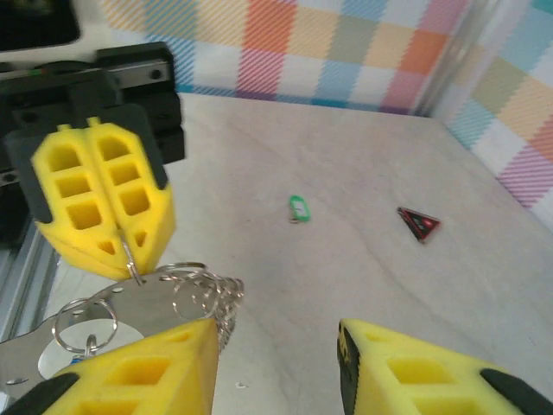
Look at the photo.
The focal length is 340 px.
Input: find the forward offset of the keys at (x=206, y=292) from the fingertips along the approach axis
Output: 4.9 cm.
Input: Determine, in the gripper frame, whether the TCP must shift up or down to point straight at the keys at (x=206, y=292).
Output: Down.
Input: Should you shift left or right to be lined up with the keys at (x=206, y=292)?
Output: Left.
